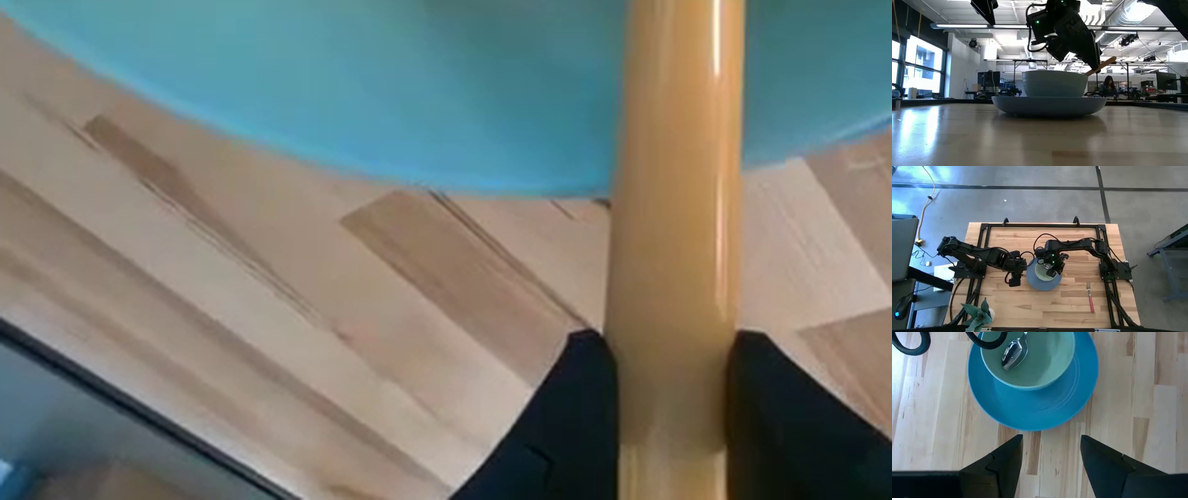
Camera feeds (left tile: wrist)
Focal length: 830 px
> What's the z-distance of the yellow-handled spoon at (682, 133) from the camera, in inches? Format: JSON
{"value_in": 3.5}
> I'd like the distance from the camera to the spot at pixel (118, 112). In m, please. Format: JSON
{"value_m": 0.245}
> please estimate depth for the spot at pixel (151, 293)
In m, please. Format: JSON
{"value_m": 0.314}
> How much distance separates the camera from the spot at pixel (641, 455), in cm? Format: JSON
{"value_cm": 9.6}
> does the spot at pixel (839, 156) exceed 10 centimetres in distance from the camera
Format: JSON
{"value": true}
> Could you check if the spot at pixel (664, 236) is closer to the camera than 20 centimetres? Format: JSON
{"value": true}
